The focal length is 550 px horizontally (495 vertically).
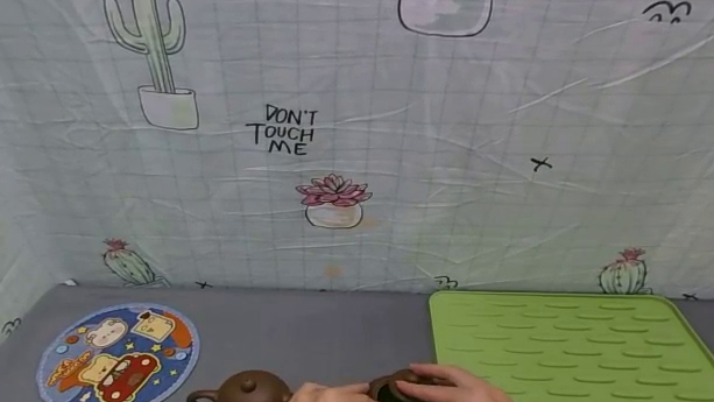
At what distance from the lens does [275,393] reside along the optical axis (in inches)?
20.45

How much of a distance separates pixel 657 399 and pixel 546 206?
25.5 centimetres

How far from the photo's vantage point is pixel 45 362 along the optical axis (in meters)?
0.59

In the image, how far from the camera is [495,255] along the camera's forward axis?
2.223 ft

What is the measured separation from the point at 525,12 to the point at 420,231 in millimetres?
271

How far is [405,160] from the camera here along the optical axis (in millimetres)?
591

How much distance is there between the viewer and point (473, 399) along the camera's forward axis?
0.44m

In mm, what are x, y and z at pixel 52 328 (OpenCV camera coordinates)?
(-377, 173, 639)

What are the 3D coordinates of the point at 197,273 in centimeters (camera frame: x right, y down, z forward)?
(-21.3, 10.7, 71.3)

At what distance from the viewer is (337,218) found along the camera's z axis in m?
0.64

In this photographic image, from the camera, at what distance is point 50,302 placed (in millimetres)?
684

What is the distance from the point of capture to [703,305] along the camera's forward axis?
0.71 m

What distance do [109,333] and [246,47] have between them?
1.324 ft

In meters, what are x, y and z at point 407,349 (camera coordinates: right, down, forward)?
(0.059, 0.190, 0.623)

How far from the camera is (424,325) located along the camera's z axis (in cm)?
66.2

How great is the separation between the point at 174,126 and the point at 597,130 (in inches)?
16.60

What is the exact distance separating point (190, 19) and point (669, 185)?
20.28 inches

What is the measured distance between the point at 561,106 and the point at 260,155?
0.989ft
